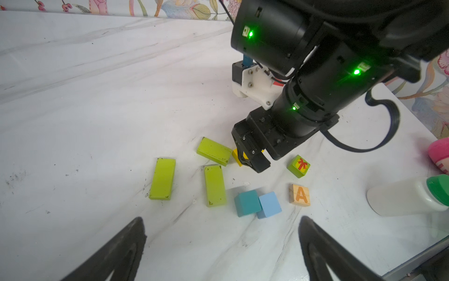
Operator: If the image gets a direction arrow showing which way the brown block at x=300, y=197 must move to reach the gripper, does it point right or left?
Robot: Left
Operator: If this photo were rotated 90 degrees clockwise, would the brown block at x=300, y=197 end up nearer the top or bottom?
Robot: Bottom
